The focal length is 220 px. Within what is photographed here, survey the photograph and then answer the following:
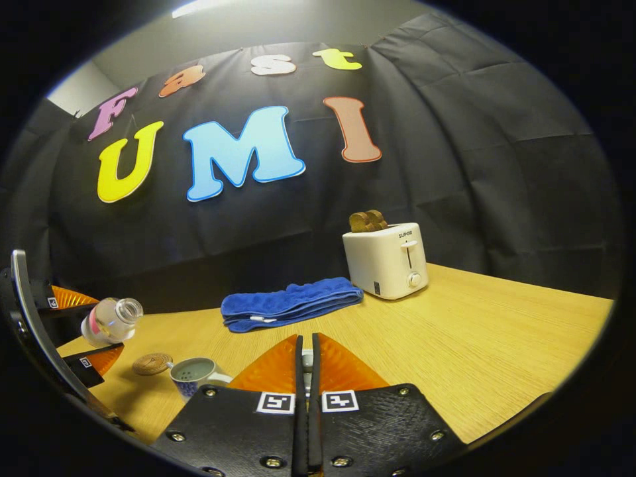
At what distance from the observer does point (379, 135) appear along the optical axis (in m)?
0.701

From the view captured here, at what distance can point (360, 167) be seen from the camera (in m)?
0.677

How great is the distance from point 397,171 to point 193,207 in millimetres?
706

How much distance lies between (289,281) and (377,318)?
0.342 meters

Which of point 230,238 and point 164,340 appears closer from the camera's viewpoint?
point 164,340

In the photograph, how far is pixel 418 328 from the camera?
271 millimetres

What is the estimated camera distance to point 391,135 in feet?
2.314

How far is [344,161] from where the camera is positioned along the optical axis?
26.11 inches

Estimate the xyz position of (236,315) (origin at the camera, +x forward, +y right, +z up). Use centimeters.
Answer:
(42.2, -18.1, -19.5)

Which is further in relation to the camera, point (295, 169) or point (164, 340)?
point (295, 169)

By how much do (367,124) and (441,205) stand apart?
0.438 metres

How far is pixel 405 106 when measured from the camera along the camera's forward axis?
2.148 ft

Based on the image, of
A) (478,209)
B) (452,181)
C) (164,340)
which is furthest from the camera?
(452,181)

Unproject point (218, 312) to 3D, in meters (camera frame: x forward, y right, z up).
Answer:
(0.541, -0.293, -0.248)

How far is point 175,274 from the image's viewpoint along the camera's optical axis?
21.57 inches

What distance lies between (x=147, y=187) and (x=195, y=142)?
0.241 m

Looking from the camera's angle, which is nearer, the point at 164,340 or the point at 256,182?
the point at 164,340

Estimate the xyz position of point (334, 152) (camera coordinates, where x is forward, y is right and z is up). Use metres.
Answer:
(0.655, 0.058, 0.328)

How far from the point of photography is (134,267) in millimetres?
500

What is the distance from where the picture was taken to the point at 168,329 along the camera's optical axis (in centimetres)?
40.9

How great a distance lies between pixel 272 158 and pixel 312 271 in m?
0.420

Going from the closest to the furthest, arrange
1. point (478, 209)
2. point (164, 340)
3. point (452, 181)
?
point (164, 340) < point (478, 209) < point (452, 181)

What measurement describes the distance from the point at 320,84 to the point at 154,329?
1164 millimetres
